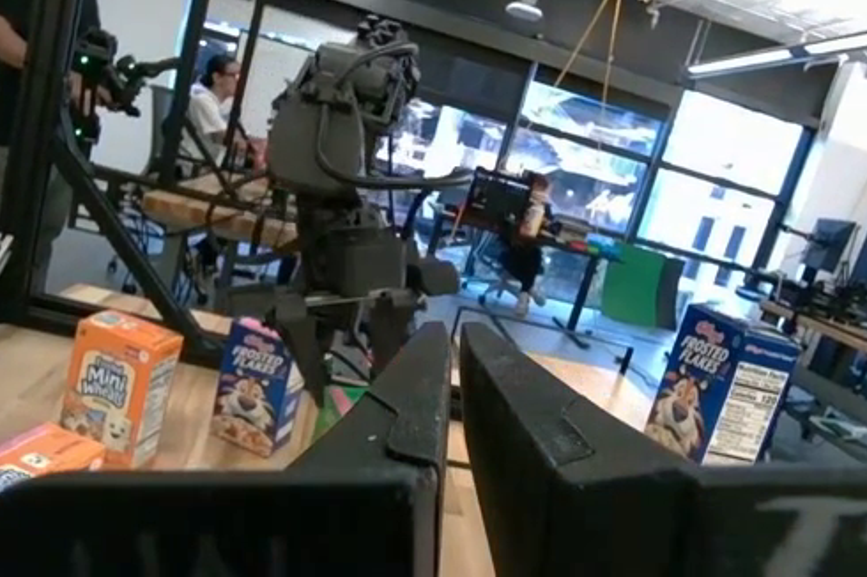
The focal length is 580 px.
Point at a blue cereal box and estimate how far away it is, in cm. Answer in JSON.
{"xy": [729, 365], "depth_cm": 38.0}
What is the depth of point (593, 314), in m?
5.00
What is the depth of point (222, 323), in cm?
86.5
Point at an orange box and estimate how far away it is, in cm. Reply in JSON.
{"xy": [124, 353], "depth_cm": 46.0}
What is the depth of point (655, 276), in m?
4.82
